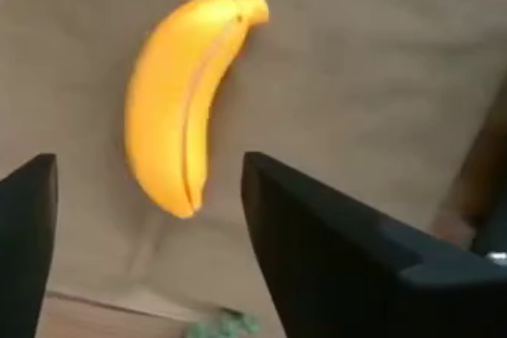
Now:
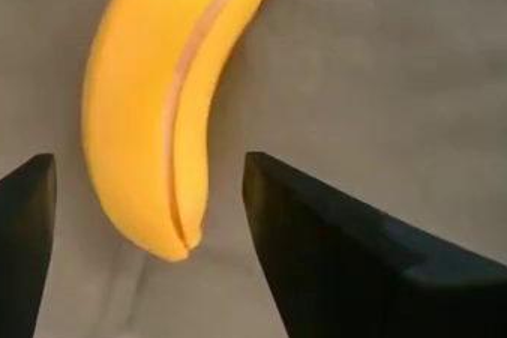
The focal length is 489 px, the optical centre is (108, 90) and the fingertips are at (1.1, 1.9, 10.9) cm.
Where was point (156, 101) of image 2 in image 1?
[174, 108]
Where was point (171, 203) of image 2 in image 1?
[183, 176]
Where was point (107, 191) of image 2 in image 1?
[139, 168]
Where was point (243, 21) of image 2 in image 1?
[231, 57]
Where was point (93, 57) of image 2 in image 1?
[132, 81]
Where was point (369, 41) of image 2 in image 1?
[313, 72]
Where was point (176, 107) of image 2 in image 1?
[187, 112]
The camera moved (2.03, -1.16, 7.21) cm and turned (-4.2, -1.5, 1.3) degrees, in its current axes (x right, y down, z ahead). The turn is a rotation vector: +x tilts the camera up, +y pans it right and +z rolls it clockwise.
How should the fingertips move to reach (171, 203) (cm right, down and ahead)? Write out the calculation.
Same point in image 1: (183, 176)
Lens distortion: small
Corrected for the turn = (183, 176) rotated by (4.2, 1.5, -1.3) degrees = (197, 138)
Disparity in y = 138 - 203 = -65 px
Pixels from centre = 138 - 90 = 48 px
Depth = (focal length · move down - pixels from centre · move ahead) / disparity = (489 · (-1.16) - 48 · 7.21) / (-65) = (-567.24 - 346.08) / (-65) = -913.32 / (-65) = 14.1 cm
Right of the camera = (x - centre x) · depth / focal length = (171 - 108) · 14.1 / 489 = 1.8 cm
Down from the camera = (y - centre y) · depth / focal length = (203 - 90) · 14.1 / 489 = 3.3 cm
From the fingertips = (right, down, depth) - fingertips = (1.8, 3.3, 14.1) - (1.1, 1.9, 10.9) = (0.7, 1.4, 3.2) cm
Between the fingers? no
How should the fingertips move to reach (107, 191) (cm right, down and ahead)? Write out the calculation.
Same point in image 1: (139, 168)
Lens distortion: small
Corrected for the turn = (139, 168) rotated by (4.2, 1.5, -1.3) degrees = (153, 131)
Disparity in y = 131 - 191 = -60 px
Pixels from centre = 131 - 90 = 41 px
Depth = (focal length · move down - pixels from centre · move ahead) / disparity = (489 · (-1.16) - 41 · 7.21) / (-60) = (-567.24 - 295.61) / (-60) = -862.85 / (-60) = 14.4 cm
Right of the camera = (x - centre x) · depth / focal length = (107 - 108) · 14.4 / 489 = 0.0 cm
Down from the camera = (y - centre y) · depth / focal length = (191 - 90) · 14.4 / 489 = 3.0 cm
From the fingertips = (right, down, depth) - fingertips = (0.0, 3.0, 14.4) - (1.1, 1.9, 10.9) = (-1.1, 1.1, 3.5) cm
Between the fingers? no
